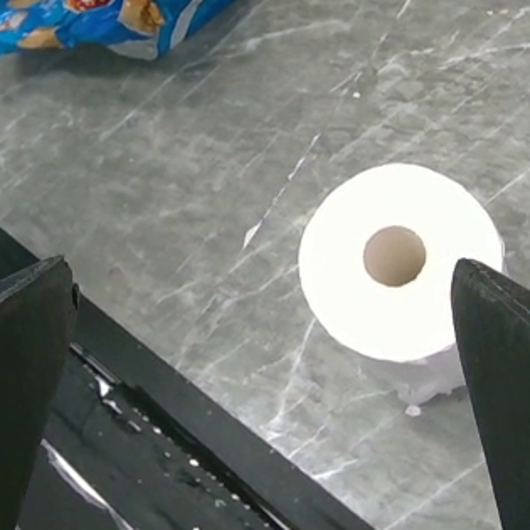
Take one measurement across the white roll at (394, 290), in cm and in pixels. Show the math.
True span ≈ 10.4 cm
Opposite edges: (345, 345), (475, 200)
Apparent span = √((475 - 345)² + (345 - 200)²) = 195 px
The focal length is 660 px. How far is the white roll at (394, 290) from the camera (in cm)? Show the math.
Distance = focal length · true span / apparent span = 660 · 10.4 / 195 = 35.2 cm
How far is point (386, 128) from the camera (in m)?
0.51
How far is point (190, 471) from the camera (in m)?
0.46
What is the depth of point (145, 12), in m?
0.51
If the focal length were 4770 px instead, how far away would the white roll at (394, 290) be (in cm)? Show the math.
Distance = focal length · true span / apparent span = 4770 · 10.4 / 195 = 254.4 cm
